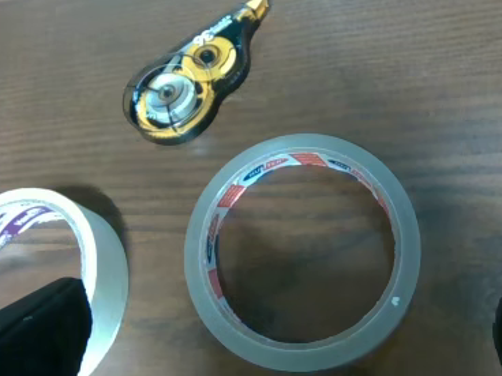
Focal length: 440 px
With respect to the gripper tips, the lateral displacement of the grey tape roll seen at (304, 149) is 0.8 cm right.
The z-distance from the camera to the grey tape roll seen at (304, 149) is 19.3 cm.
